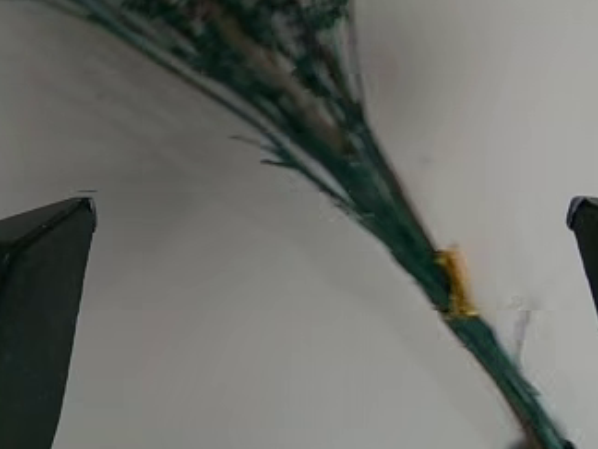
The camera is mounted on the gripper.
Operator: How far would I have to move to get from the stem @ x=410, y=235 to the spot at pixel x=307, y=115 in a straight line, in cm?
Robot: 3.4 centimetres
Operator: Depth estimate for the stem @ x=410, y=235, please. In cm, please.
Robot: 14.7 centimetres
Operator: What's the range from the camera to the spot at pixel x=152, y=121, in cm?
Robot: 14.1 centimetres
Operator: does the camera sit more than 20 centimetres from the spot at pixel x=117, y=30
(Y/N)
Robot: N
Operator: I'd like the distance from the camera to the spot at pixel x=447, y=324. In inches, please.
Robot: 6.1 inches
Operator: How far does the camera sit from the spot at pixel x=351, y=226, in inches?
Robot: 6.0 inches
